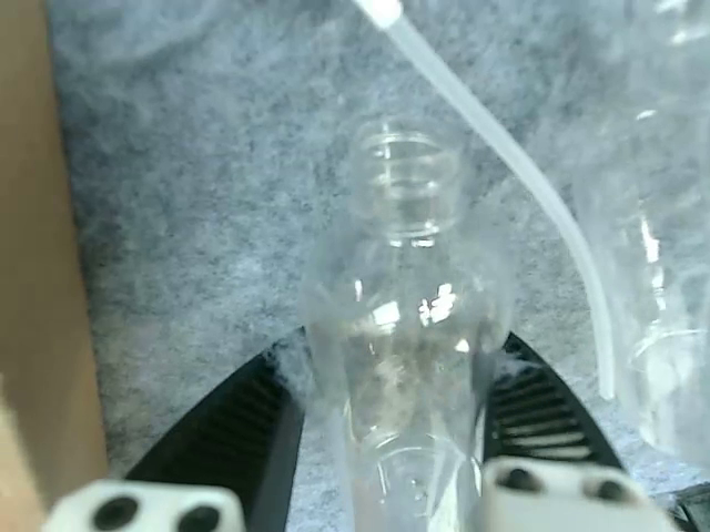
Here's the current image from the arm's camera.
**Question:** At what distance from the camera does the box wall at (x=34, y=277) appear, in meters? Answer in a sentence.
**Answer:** It's about 0.076 metres away.

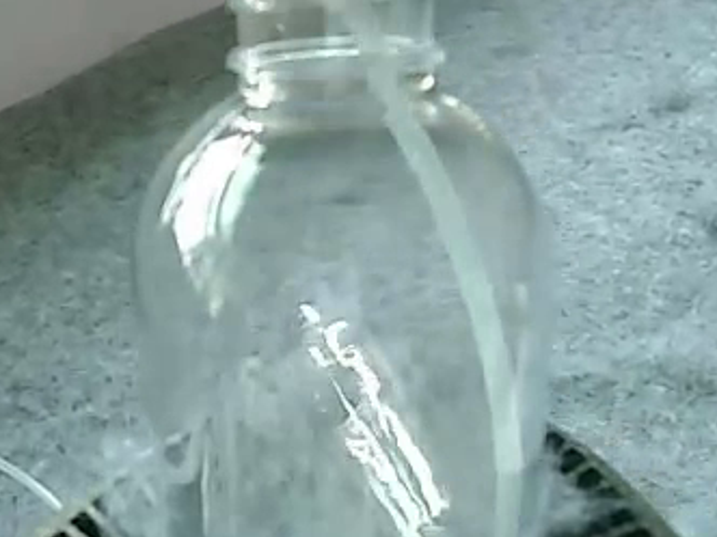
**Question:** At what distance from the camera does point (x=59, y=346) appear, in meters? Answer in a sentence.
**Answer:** It's about 0.350 metres away.

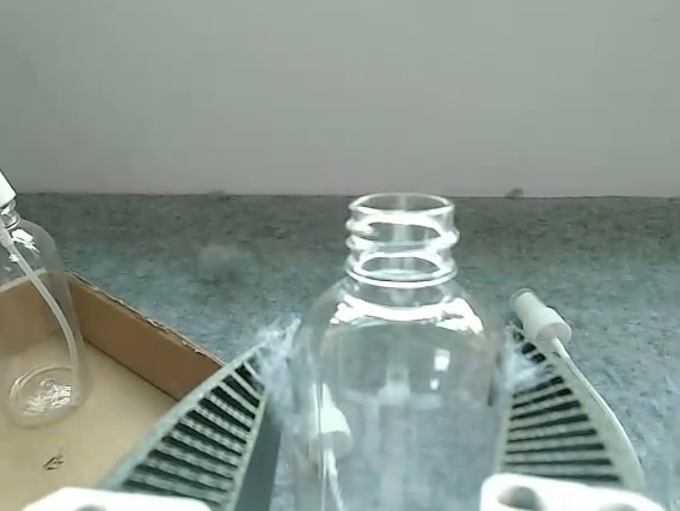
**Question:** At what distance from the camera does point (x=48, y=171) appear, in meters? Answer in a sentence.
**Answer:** It's about 0.438 metres away.

